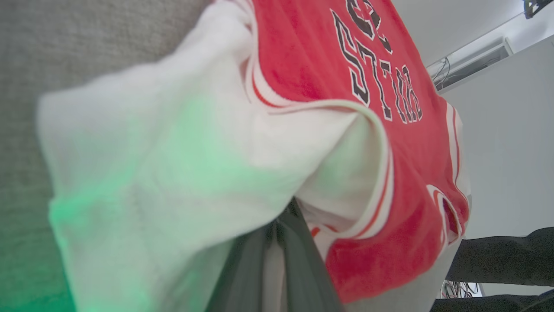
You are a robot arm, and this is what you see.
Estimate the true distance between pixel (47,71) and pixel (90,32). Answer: It comes to 1.6 centimeters.
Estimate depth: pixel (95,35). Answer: Maybe 6.0 centimeters.
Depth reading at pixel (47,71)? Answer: Roughly 5.2 centimeters from the viewpoint.
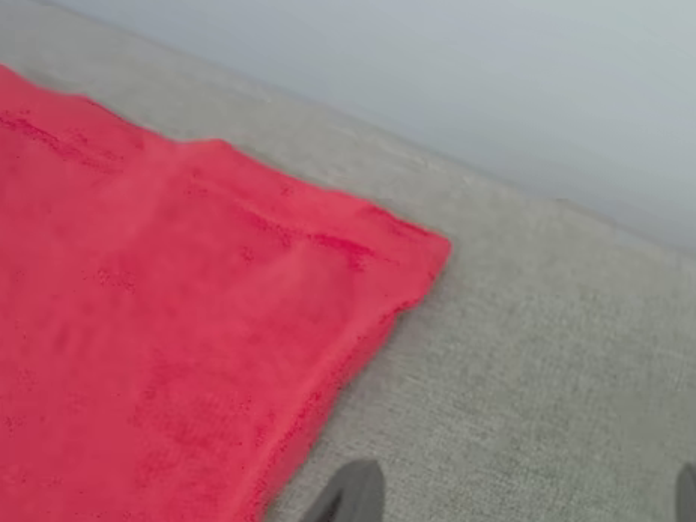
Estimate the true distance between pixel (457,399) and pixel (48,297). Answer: It comes to 13.2 centimeters.
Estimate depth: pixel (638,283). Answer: Maybe 25.1 centimeters.
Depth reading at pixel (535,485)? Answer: Roughly 21.6 centimeters from the viewpoint.
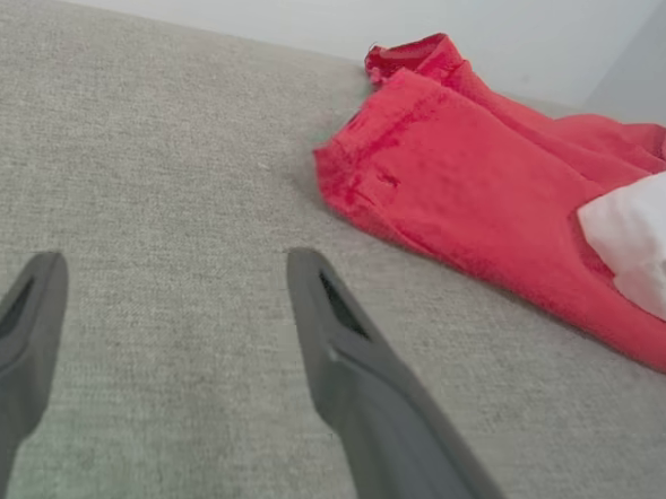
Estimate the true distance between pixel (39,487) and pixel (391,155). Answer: It comes to 16.7 centimeters.
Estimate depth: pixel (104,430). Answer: Maybe 12.7 centimeters.
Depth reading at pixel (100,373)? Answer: Roughly 13.6 centimeters from the viewpoint.
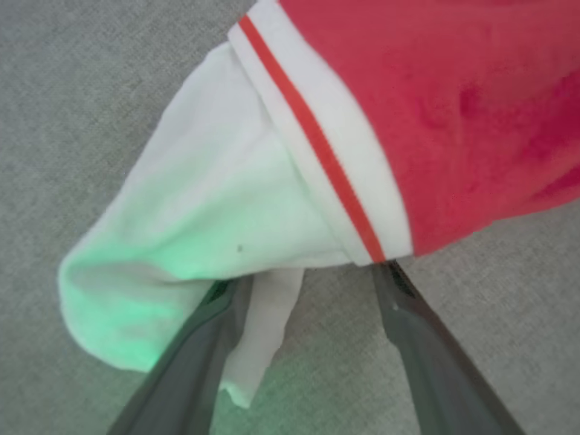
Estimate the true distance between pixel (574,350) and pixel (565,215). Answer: It comes to 5.5 centimeters.
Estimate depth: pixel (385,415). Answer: Maybe 11.7 centimeters.
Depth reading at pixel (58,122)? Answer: Roughly 11.3 centimeters from the viewpoint.
